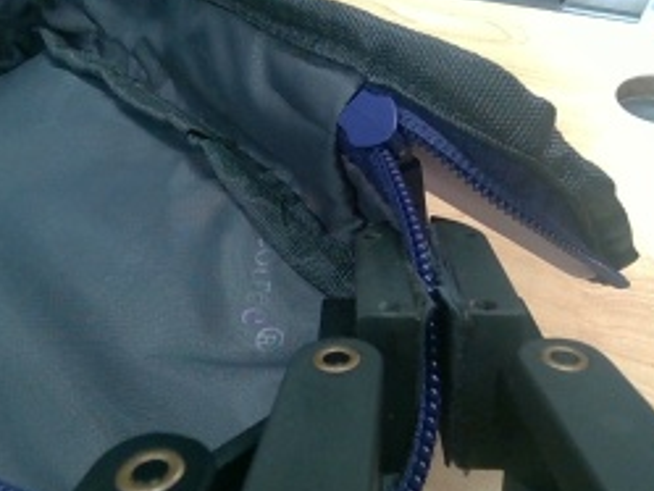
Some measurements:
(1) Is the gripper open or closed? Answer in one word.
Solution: Closed
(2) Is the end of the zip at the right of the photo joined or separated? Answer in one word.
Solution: Separated
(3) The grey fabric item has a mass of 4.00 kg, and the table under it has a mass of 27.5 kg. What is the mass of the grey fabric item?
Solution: The grey fabric item has a mass of 4.00 kg.
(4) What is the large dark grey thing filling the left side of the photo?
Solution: It is a piece of dark grey fabric, which looks like part of a bag or garment.
